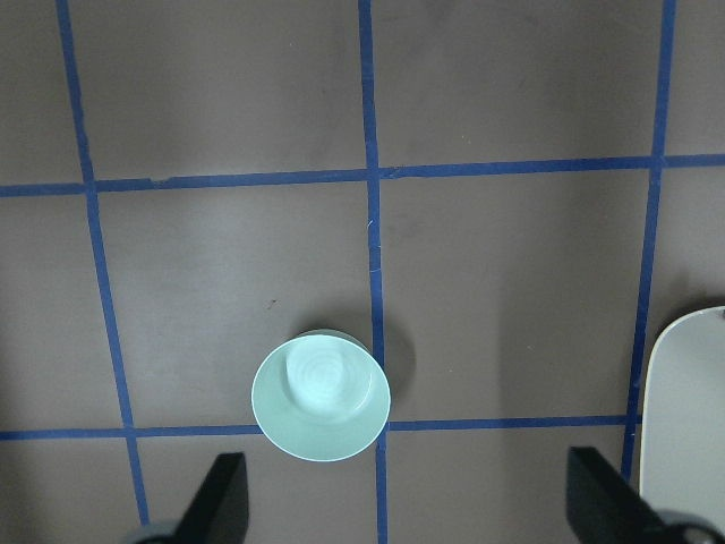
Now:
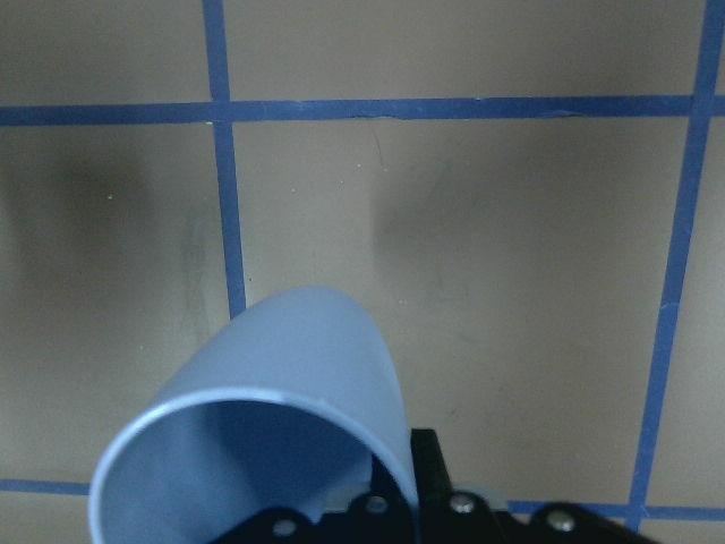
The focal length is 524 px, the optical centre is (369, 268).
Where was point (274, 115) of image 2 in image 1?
out of view
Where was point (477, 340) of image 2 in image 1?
[538, 20]
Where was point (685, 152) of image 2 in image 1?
out of view
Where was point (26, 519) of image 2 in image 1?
[186, 213]
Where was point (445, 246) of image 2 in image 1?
out of view
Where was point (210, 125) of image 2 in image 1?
out of view
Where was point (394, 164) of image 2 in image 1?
out of view
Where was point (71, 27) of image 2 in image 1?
out of view
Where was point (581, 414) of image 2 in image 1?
[613, 78]
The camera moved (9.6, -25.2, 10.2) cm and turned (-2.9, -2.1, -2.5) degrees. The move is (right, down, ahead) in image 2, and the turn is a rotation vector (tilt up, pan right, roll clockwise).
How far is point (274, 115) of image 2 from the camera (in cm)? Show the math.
Same point in image 1: out of view, so can't triangulate
Estimated depth ≈ 26.7 cm
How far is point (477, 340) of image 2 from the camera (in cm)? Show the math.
Same point in image 1: (538, 20)
Lens distortion: small
Without the rotation = (538, 20) rotated by (2.9, 2.1, 2.5) degrees = (576, -8)
Disparity in y = -8 - 340 = -348 px
Pixels from centre = -8 - 268 = -276 px
Depth = (focal length · move down - pixels from centre · move ahead) / disparity = (524 · (-25.2) - (-276) · 10.2) / (-348) = (-13204.8 - (-2815.2)) / (-348) = -10389.6 / (-348) = 29.9 cm
